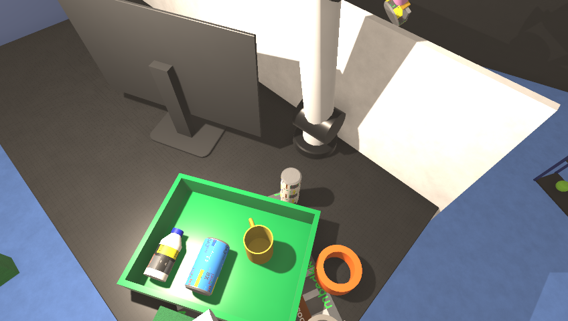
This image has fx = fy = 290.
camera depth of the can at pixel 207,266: 68.6 centimeters
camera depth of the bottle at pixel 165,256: 70.8 centimeters
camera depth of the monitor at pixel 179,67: 75.3 centimeters
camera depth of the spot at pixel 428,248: 157.9 centimeters
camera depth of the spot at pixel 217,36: 62.6 centimeters
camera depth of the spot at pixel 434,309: 141.4 centimeters
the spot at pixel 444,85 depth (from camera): 62.4 centimeters
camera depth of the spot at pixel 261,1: 85.8 centimeters
